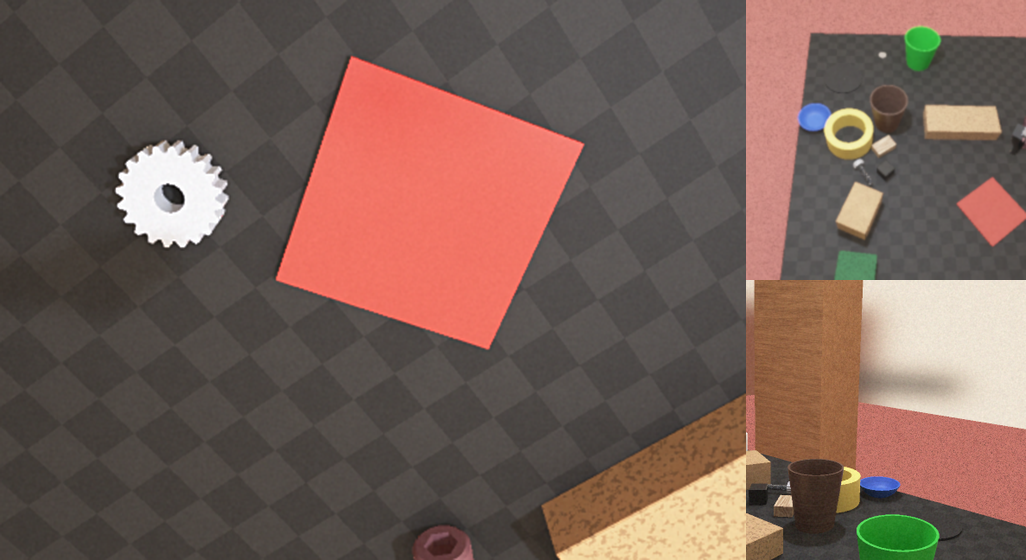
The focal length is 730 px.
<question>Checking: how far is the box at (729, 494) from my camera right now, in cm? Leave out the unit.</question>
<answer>34.7</answer>
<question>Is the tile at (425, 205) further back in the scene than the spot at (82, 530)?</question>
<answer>nope</answer>
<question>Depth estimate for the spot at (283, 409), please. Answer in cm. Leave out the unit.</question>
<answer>37.5</answer>
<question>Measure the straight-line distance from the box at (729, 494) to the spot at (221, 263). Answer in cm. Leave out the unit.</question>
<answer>26.5</answer>
